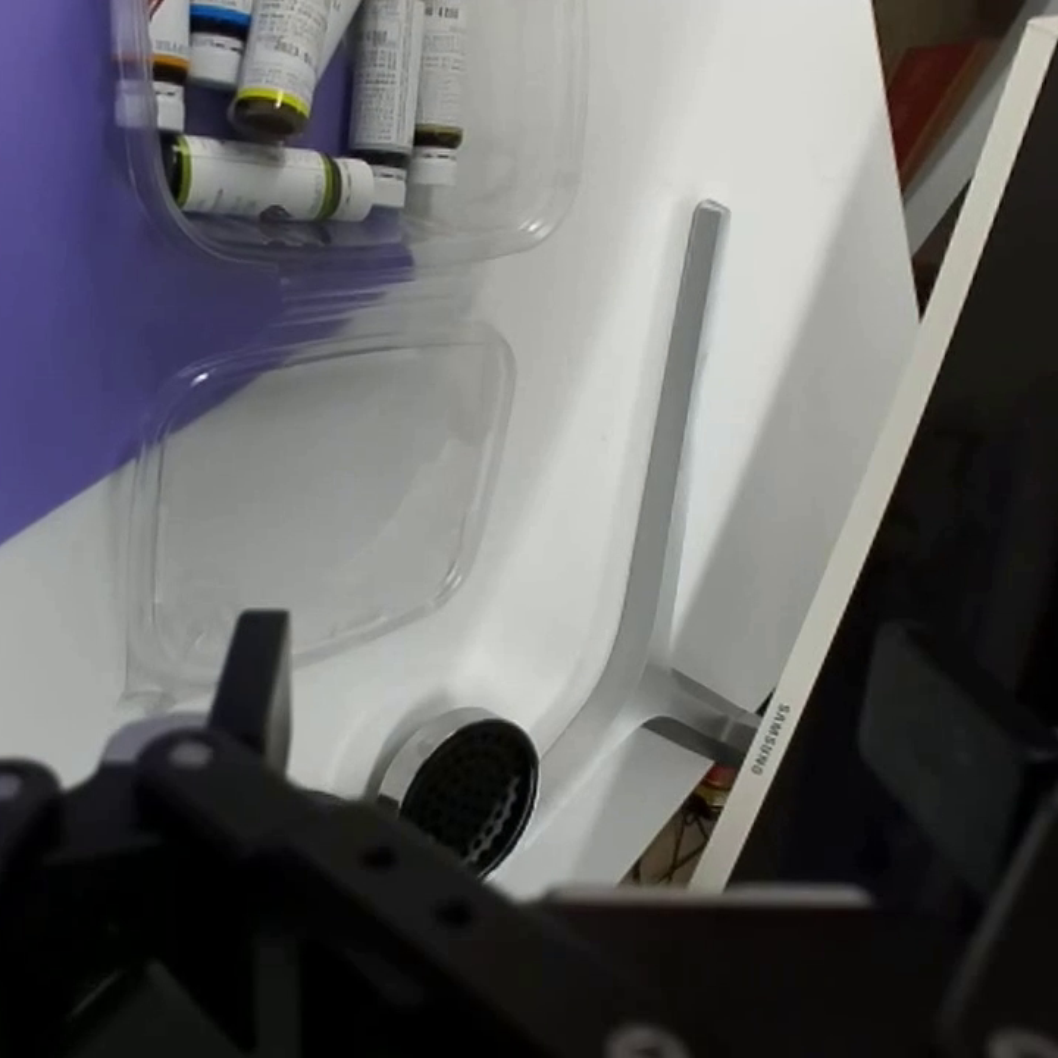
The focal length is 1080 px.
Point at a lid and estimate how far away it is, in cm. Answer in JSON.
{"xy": [322, 443], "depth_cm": 43.6}
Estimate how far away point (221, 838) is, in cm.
10.1
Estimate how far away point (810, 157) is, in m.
0.601
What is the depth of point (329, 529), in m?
0.449
